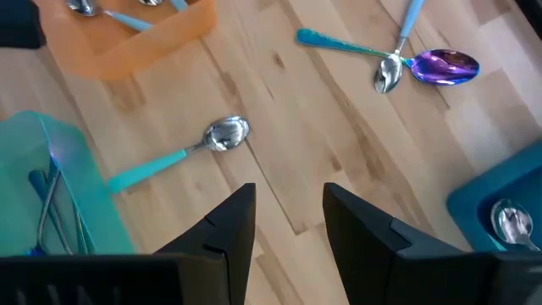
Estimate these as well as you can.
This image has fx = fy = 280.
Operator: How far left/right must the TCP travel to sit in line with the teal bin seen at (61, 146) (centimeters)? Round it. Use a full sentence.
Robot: Centering the tool tip on the teal bin seen at (61, 146) calls for a sideways translation of 25 centimeters to the left.
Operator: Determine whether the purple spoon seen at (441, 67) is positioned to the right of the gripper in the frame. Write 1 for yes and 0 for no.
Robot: 1
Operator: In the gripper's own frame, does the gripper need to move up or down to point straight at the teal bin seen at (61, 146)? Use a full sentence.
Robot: To aim directly at the teal bin seen at (61, 146), the end effector must shift, in its own frame, down.
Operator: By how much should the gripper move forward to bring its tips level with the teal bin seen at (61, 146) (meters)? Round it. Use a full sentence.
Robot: Along the tool axis, the teal bin seen at (61, 146) sits beyond the tool tip by 0.20 meters.
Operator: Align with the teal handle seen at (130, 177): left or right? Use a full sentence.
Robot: To line up with the teal handle seen at (130, 177), the gripper must shift left.
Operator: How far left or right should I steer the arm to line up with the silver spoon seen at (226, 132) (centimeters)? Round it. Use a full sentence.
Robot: Lining my fingers up with the silver spoon seen at (226, 132) takes a sideways move of 6 centimeters to the left.
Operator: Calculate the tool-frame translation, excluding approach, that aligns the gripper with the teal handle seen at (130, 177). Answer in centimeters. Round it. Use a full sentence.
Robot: The alignment correction needed for the teal handle seen at (130, 177) in the end effector's frame is 18 centimeters to the left and 10 centimeters down.
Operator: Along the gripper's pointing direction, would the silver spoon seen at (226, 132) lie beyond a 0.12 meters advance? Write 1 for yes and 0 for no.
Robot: 1
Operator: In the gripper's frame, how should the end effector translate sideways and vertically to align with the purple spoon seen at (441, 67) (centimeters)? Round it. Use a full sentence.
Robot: Aligning the claw with the purple spoon seen at (441, 67) in the tool frame takes 18 centimeters to the right and 4 centimeters up.
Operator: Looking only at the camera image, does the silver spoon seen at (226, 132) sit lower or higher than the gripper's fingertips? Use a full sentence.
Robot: In the camera image, the silver spoon seen at (226, 132) appears higher than the gripper's fingertips.
